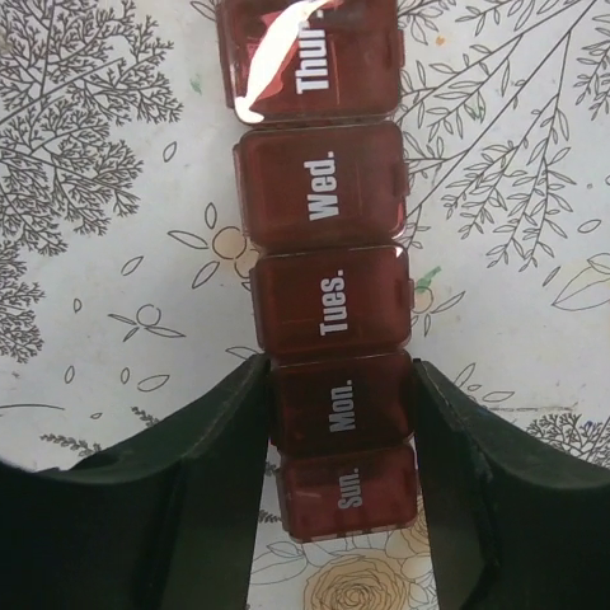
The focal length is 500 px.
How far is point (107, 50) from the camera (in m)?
0.122
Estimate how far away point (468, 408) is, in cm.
10.2
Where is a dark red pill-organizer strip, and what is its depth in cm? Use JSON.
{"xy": [308, 64], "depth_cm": 11.1}
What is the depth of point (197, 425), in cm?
9.2
